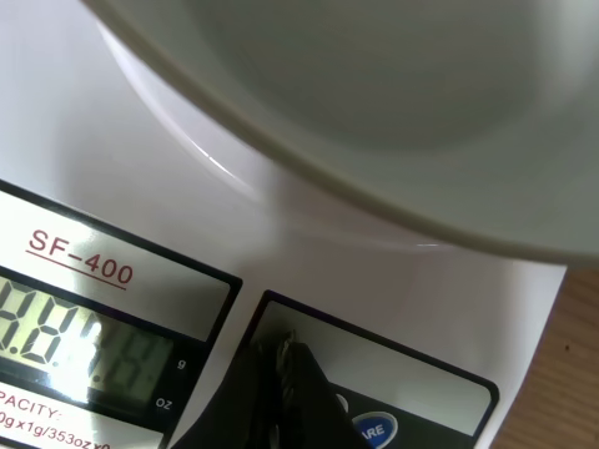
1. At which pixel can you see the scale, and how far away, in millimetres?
(38, 112), 80 mm
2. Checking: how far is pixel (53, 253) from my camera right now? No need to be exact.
That's 83 mm.
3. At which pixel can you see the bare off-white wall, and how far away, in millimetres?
I'd need a view that shows the bare off-white wall, and this one doesn't.
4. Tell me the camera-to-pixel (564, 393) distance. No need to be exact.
I'd say 137 mm.
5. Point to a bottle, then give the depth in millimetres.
I don't see the bottle anywhere in the frame.
